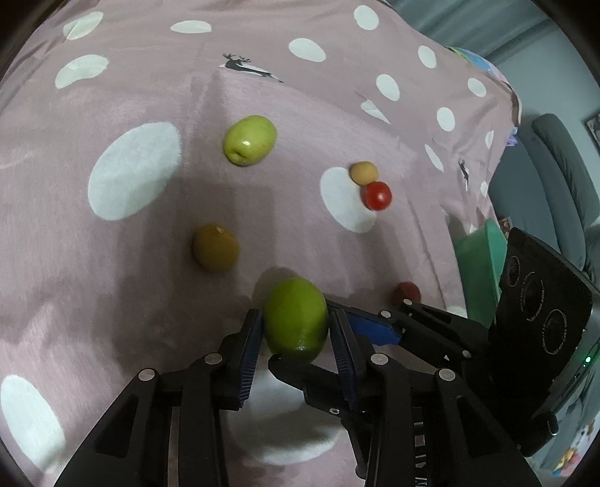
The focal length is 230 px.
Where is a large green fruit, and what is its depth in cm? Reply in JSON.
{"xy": [294, 311], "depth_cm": 11.1}
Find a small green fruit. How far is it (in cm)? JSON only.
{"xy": [251, 139], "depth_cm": 14.2}
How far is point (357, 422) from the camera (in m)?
0.076
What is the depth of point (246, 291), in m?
0.138
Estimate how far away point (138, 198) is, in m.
0.099
